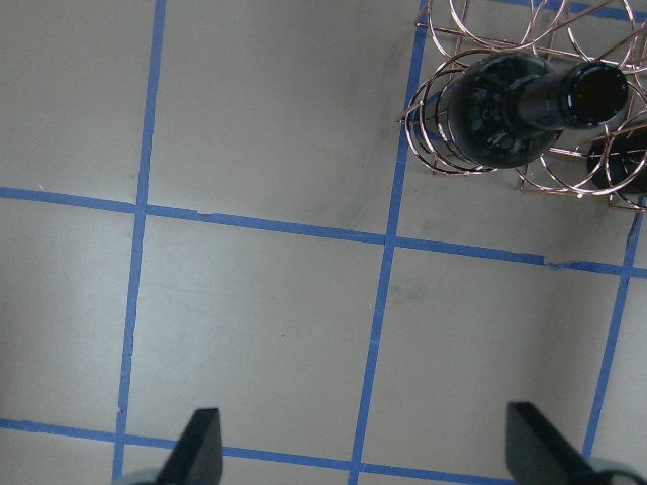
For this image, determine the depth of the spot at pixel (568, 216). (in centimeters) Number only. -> 45.6
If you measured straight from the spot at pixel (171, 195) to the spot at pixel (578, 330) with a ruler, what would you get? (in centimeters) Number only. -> 42.6
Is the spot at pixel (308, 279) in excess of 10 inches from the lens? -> Yes.
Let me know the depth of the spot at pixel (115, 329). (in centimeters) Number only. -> 46.6
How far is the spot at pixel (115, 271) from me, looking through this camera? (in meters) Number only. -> 0.459
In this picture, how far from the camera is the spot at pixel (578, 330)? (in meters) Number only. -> 0.470
